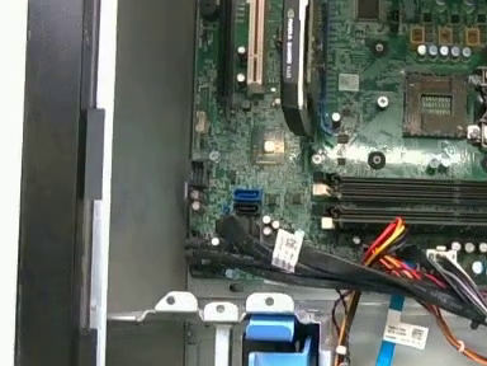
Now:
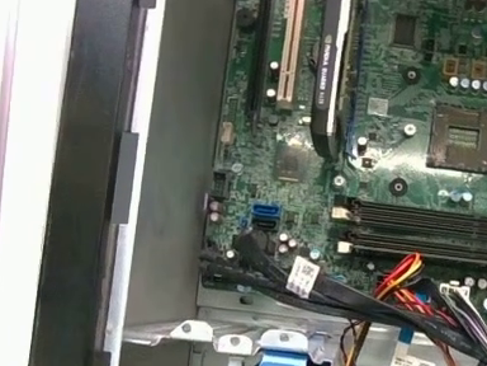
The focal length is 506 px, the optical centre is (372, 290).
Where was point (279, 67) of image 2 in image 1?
[246, 52]
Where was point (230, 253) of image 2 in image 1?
[215, 240]
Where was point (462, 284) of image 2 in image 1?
[448, 248]
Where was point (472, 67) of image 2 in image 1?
[439, 34]
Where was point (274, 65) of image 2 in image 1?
[241, 50]
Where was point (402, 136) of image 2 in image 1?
[376, 109]
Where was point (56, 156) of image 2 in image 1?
[23, 138]
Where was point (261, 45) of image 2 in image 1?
[227, 32]
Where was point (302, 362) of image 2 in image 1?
[289, 323]
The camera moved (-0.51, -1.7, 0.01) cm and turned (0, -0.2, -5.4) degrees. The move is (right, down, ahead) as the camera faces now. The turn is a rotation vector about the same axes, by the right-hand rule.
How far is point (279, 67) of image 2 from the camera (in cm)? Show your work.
Match in image 1: (246, 52)
Lens distortion: small
Without the rotation = (246, 52) rotated by (0, 0.2, 5.4) degrees = (271, 41)
Disparity in y = 41 - 67 = -26 px
Pixels from centre = 41 - 290 = -249 px
Depth = (focal length * move down - pixels from centre * move ahead) / disparity = (506 * (-1.7) - (-249) * 0.01) / (-26) = (-860.2 - (-2.49)) / (-26) = -857.71 / (-26) = 33.0 cm
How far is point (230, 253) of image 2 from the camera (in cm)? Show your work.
Match in image 1: (215, 240)
Lens distortion: small
Without the rotation = (215, 240) rotated by (0, 0.2, 5.4) degrees = (222, 226)
Disparity in y = 226 - 253 = -27 px
Pixels from centre = 226 - 290 = -64 px
Depth = (focal length * move down - pixels from centre * move ahead) / disparity = (506 * (-1.7) - (-64) * 0.01) / (-27) = (-860.2 - (-0.64)) / (-27) = -859.56 / (-27) = 31.8 cm
